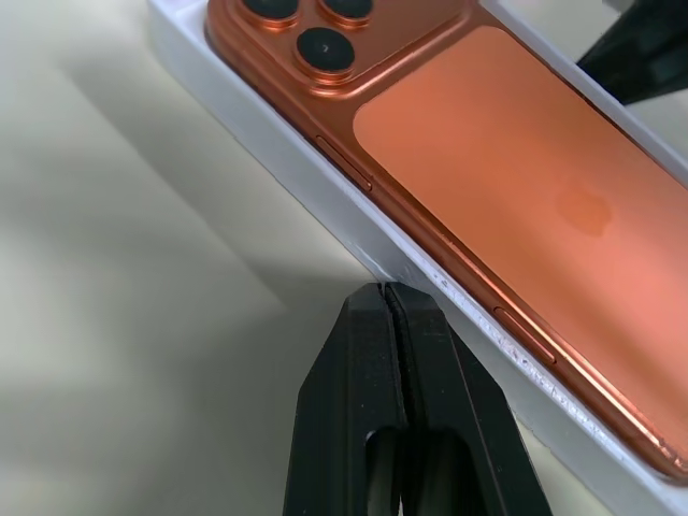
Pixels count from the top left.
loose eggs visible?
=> No.
